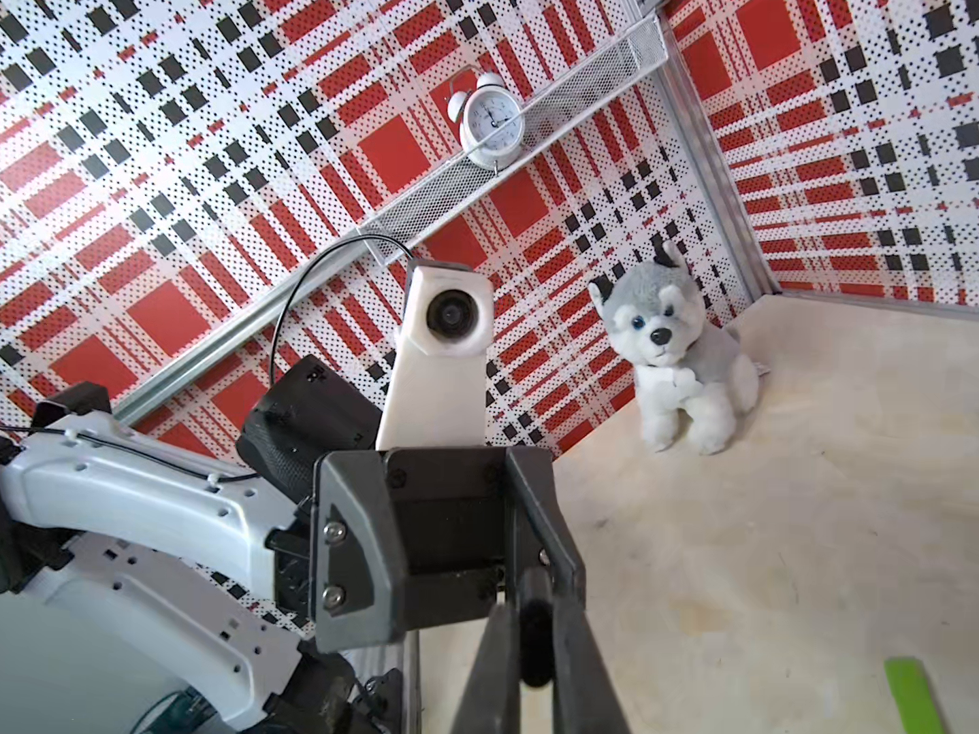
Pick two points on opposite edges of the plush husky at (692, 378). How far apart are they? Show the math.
Real size ≈ 22.0 cm
Edge pixels: (638, 263), (724, 445)
Apparent size = √((724 - 638)² + (445 - 263)²) = 201 px
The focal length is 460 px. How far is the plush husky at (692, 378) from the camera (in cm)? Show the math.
Depth = focal length × real size / apparent size = 460 × 22.0 / 201 = 50.3 cm
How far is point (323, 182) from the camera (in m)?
0.617
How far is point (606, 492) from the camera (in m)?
0.603
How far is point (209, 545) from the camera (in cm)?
29.0
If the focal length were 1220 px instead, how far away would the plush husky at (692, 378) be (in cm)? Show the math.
Depth = focal length × real size / apparent size = 1220 × 22.0 / 201 = 133.5 cm
